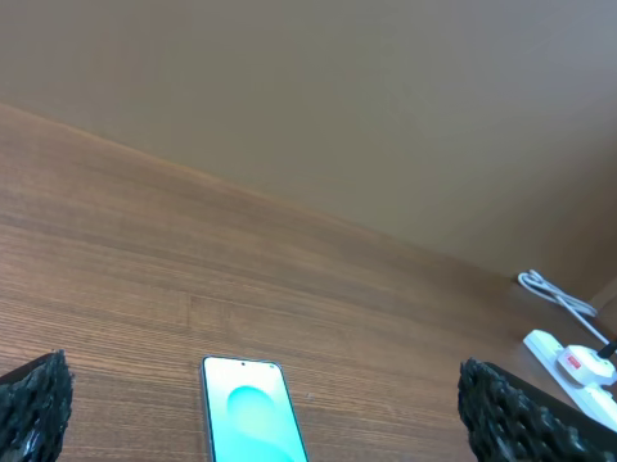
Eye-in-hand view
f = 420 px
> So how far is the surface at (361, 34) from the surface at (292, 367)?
431 mm
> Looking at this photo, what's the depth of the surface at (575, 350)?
588 mm
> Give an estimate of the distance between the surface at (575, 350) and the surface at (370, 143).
403 mm
